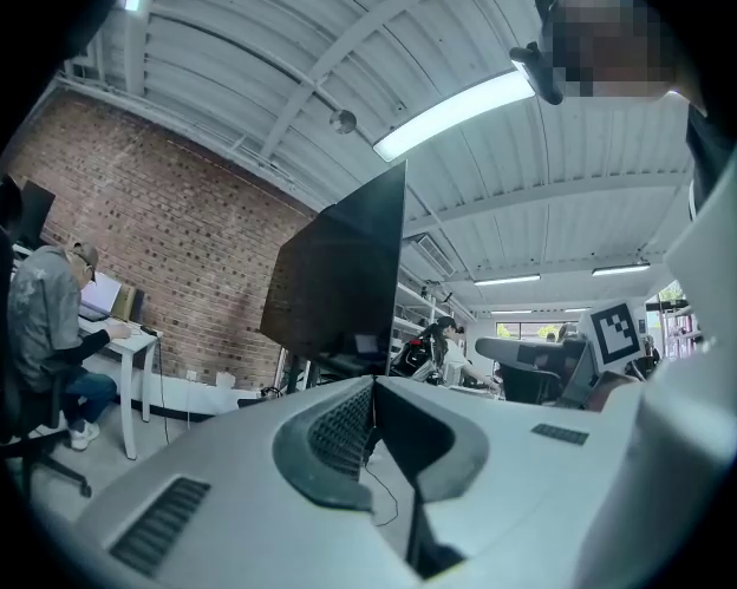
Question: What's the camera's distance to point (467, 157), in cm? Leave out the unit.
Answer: 133.0

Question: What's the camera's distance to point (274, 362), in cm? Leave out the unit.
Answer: 164.8

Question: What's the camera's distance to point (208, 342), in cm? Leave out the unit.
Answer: 123.4

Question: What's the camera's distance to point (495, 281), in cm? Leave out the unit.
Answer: 281.7

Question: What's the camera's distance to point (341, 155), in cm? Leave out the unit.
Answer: 160.1

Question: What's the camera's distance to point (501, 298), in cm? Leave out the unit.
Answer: 424.8

